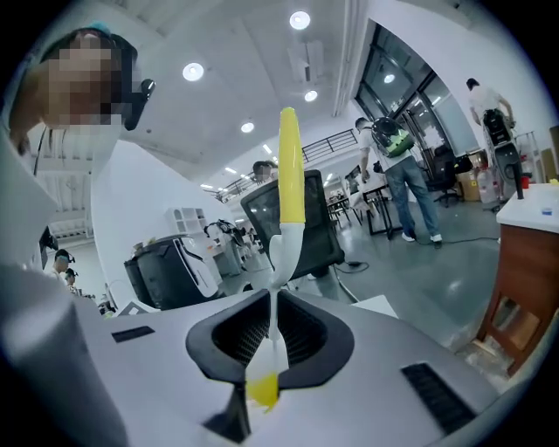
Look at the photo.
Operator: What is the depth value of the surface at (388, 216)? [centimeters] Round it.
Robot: 173 cm.
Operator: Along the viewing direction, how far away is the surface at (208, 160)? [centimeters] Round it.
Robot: 574 cm.
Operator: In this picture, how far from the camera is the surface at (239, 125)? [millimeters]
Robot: 4714 mm.
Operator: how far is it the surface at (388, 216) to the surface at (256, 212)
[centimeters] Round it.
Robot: 211 cm.
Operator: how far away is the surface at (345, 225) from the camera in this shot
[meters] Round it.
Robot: 3.44 m.
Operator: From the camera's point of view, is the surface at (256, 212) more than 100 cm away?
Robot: No.
